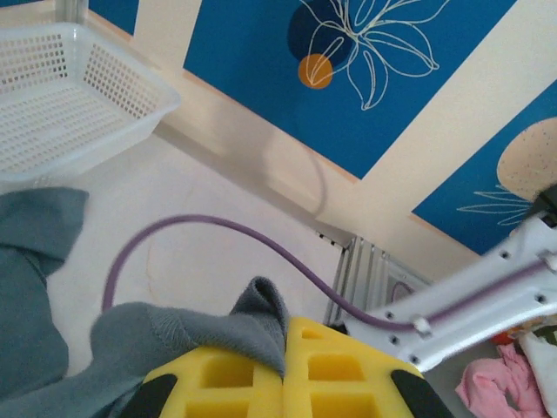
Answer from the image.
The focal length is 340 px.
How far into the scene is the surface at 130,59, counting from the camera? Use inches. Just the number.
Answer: 25.0
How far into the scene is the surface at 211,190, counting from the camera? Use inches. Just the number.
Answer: 26.2
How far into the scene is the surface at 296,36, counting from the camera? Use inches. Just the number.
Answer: 22.3
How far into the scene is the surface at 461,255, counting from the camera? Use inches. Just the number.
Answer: 28.8
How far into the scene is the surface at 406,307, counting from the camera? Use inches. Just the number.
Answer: 10.3
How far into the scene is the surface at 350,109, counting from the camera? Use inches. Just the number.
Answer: 24.1
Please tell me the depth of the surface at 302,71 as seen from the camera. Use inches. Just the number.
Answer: 23.6
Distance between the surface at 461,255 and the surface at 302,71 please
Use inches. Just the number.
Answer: 20.0
